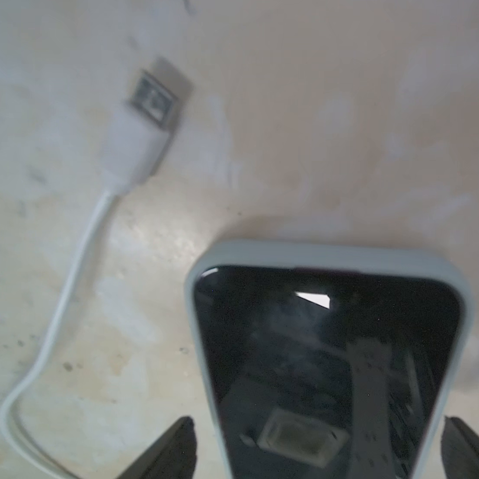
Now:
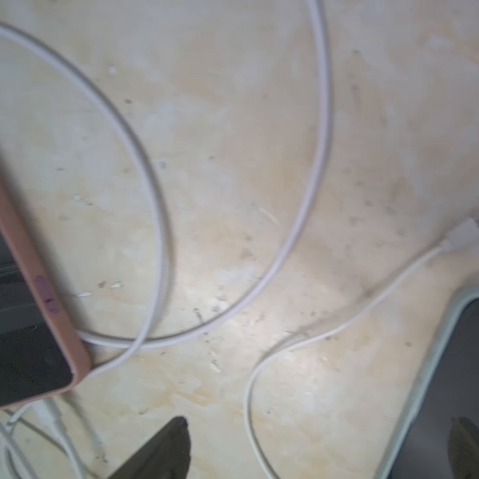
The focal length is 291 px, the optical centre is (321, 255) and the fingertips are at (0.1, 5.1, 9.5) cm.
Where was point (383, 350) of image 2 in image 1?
[154, 365]
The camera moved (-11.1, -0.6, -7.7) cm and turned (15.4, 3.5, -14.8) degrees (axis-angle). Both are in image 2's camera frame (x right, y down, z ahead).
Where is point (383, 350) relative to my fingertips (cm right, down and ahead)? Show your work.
Match in image 1: (154, 365)
Lens distortion: small
Without the rotation = (154, 365) rotated by (-15.4, -3.5, 14.8) degrees = (66, 412)
Parallax in x = 66 - 383 = -317 px
Pixels from centre = 66 - 321 = -255 px
Depth = (focal length × move right - pixels from centre × move ahead) / parallax = (291 × (-11.1) - (-255) × (-7.7)) / (-317) = (-3230.1 - 1963.5) / (-317) = -5193.6 / (-317) = 16.4 cm
Right of the camera ≈ 3.5 cm
Down from the camera ≈ 5.0 cm
From the fingertips = (right, down, depth) - fingertips = (3.5, 5.0, 16.4) - (0.1, 5.1, 9.5) = (3.4, -0.1, 6.9) cm
If I closed now, would that point be between the fingertips? no
